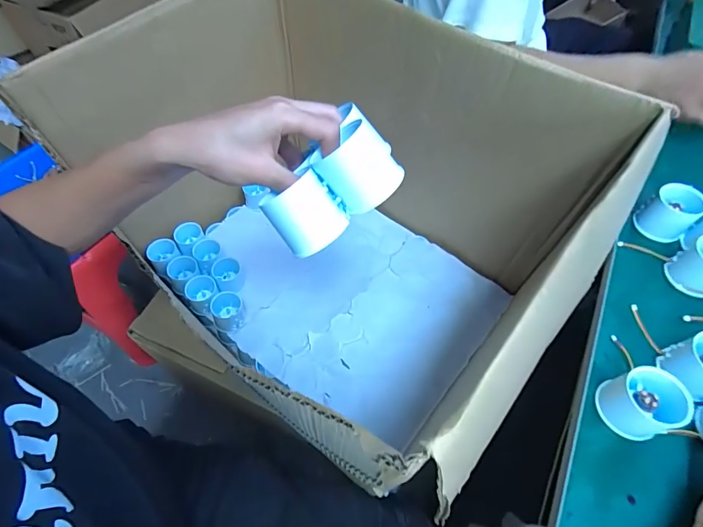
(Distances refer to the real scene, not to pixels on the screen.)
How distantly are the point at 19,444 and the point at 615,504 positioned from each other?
466mm

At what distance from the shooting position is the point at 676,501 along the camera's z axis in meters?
0.366

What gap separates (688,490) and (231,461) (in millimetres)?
504

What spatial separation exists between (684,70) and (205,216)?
79.2 cm

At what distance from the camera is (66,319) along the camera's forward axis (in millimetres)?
348

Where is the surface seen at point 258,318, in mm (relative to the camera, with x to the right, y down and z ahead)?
(-168, 96, 686)

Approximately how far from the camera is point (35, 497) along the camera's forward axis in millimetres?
226

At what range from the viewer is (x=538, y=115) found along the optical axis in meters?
0.471

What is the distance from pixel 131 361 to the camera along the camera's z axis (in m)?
1.101

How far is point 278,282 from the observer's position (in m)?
0.734

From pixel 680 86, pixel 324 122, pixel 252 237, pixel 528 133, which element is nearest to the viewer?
pixel 324 122

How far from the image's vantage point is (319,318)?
27.50 inches

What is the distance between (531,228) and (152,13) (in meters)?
0.593

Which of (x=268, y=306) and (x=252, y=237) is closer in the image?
(x=268, y=306)

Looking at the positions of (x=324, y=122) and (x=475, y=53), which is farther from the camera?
(x=475, y=53)

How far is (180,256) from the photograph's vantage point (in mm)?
684

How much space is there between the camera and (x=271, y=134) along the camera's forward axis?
0.287 m

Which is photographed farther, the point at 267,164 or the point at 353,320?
the point at 353,320

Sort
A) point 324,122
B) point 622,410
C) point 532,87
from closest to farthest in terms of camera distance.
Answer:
point 324,122
point 622,410
point 532,87

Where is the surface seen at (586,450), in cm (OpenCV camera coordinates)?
(22.2, 17.7, 39.7)

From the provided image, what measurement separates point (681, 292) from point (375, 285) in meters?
0.418

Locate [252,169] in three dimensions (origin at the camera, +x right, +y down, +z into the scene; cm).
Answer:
(-7.7, -7.3, 29.2)
